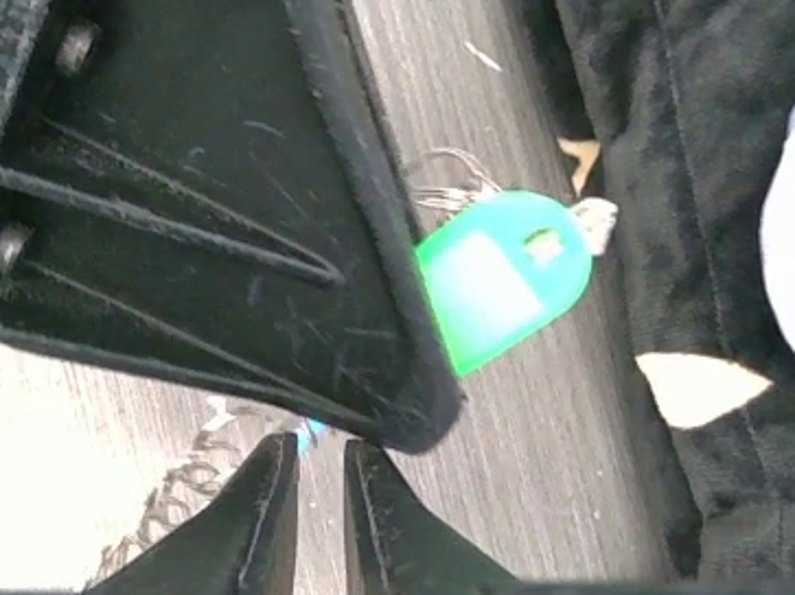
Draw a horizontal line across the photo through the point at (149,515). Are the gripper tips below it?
No.

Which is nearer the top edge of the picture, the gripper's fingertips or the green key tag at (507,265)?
The green key tag at (507,265) is nearer the top of the picture than the gripper's fingertips.

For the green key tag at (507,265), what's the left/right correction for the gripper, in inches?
1.1 inches to the right, roughly.

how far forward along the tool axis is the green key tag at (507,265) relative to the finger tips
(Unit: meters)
0.010 meters.

